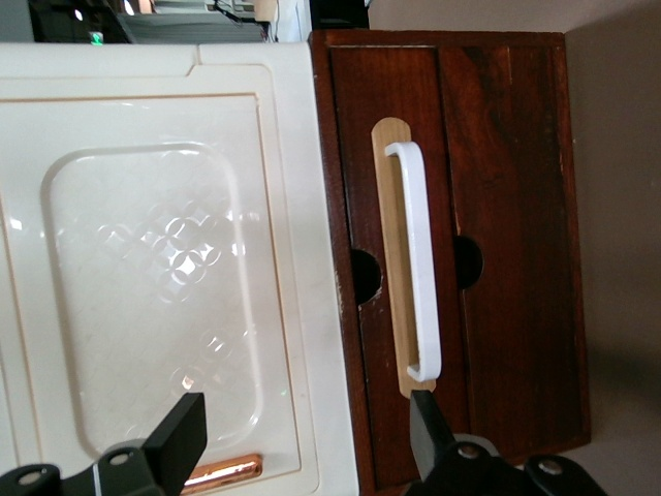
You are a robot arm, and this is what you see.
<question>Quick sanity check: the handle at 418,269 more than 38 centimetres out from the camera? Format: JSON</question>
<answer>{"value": false}</answer>
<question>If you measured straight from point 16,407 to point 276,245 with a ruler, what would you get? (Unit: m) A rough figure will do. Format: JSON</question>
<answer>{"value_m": 0.19}</answer>
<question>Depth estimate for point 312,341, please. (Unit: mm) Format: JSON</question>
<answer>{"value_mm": 285}</answer>
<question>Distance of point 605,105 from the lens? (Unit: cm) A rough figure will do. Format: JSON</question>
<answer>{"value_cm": 28}</answer>
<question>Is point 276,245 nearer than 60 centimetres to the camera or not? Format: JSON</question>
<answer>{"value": true}</answer>
